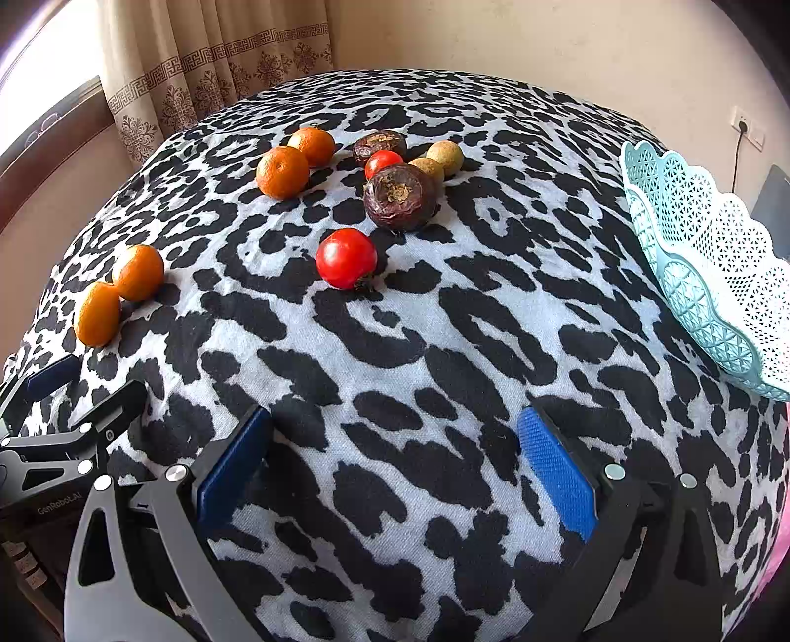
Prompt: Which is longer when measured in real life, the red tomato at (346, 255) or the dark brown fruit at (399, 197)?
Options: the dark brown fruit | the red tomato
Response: the dark brown fruit

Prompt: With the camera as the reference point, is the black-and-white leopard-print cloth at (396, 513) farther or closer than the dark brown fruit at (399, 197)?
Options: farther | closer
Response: closer

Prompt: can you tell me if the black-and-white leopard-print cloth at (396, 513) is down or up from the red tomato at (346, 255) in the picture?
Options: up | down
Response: down

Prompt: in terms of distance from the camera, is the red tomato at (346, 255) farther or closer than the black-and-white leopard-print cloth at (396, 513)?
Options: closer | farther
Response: farther

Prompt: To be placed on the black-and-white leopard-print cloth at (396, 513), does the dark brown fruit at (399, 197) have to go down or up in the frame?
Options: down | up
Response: down

